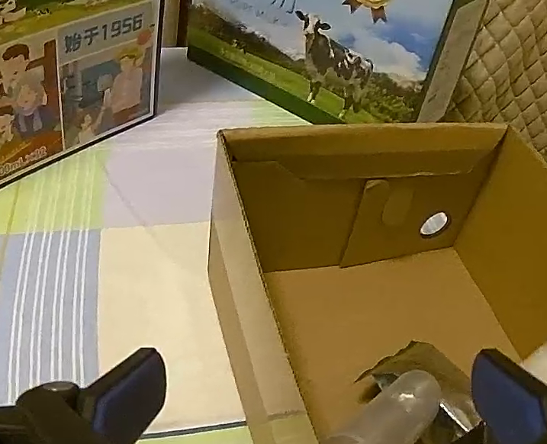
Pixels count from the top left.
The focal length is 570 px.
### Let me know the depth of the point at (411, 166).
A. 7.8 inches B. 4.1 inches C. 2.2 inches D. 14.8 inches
D

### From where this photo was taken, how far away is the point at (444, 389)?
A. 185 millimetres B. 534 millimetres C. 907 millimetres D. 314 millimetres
D

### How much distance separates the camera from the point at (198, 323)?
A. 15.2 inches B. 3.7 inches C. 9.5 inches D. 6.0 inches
A

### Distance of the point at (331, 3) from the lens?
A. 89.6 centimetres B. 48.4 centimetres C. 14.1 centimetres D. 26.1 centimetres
B

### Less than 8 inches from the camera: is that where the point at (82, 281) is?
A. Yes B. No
B

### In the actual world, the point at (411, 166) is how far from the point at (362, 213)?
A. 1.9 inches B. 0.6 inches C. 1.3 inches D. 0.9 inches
A

